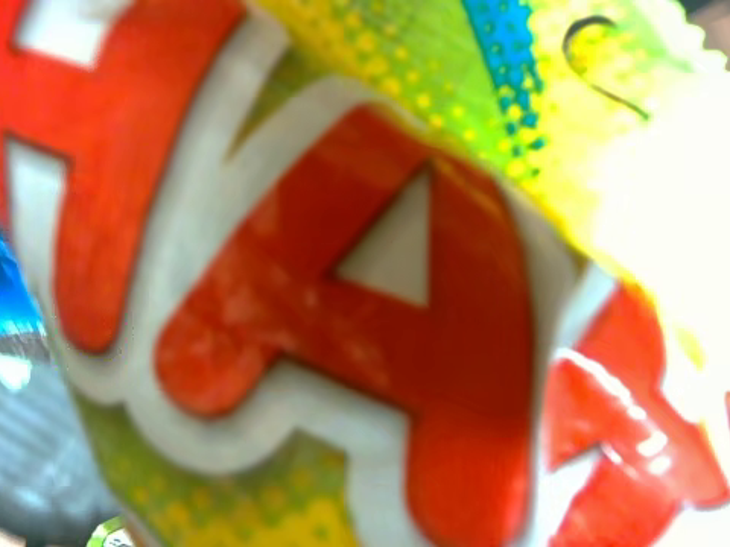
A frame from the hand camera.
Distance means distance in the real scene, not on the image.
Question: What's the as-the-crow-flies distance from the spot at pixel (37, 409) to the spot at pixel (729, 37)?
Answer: They're about 436 mm apart.

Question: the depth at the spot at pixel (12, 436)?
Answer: It's 281 mm away.

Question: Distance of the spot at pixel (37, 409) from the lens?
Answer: Maybe 280 mm.

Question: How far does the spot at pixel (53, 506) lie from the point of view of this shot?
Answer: It's roughly 292 mm from the lens.

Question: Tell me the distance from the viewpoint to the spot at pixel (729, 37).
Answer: I'd estimate 266 mm.

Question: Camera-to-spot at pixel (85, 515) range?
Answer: Maybe 293 mm.

